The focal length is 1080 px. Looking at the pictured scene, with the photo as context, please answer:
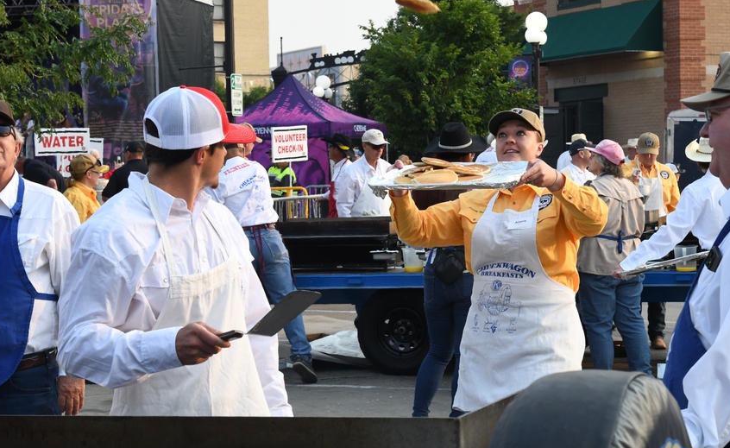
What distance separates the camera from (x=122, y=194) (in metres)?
3.26

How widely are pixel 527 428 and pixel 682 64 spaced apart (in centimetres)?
2960

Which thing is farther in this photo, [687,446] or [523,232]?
[523,232]

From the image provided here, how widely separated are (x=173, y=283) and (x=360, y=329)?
6450mm

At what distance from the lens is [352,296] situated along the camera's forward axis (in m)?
9.55

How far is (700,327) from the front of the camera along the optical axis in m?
2.74

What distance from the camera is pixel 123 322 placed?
312 centimetres

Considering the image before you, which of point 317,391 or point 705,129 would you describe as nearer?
point 705,129

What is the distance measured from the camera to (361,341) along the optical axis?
9528 mm

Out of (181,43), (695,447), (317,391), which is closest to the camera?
(695,447)

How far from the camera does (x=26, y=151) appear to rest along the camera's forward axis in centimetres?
2039

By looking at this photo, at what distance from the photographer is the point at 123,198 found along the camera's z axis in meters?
3.21

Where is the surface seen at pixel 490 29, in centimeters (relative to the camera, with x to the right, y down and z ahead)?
(344, -532, 2966)

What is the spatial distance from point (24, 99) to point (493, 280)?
8.49m

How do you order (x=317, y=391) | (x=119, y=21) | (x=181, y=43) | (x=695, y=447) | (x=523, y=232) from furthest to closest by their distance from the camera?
(x=181, y=43)
(x=119, y=21)
(x=317, y=391)
(x=523, y=232)
(x=695, y=447)

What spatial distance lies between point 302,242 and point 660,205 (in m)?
4.11

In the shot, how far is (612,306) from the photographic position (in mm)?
8213

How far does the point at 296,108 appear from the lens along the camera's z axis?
2422cm

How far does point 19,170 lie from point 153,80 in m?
11.5

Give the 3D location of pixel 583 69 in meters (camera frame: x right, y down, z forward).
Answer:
(6.60, -4.66, 32.65)

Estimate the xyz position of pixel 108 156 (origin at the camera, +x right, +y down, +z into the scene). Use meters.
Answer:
(-5.40, -1.42, 22.79)

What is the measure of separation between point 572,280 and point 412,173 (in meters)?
0.88

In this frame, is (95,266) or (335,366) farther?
(335,366)
